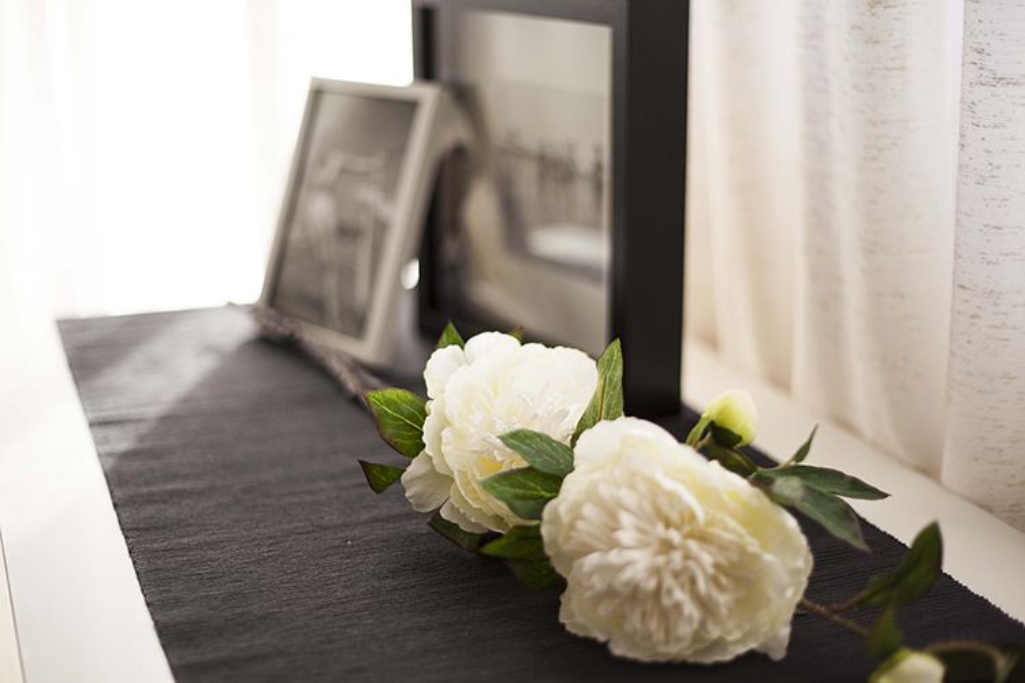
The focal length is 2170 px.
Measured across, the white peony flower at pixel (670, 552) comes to 0.112 metres.
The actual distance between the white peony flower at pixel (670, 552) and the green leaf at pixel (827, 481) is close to 0.098 metres.
